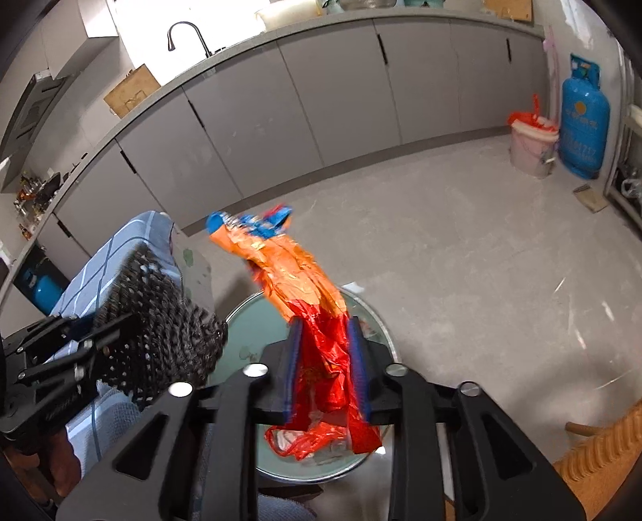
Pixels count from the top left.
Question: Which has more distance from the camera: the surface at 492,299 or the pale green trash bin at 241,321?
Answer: The surface at 492,299 is the more distant one.

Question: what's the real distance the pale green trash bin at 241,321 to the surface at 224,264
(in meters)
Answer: ~0.812 m

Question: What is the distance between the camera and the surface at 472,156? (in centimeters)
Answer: Maybe 100.5 cm.

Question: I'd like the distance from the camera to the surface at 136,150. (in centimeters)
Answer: 83.3 cm or so.

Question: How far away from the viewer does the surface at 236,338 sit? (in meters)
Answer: I'd say 0.290 m.

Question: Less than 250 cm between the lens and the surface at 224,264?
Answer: Yes

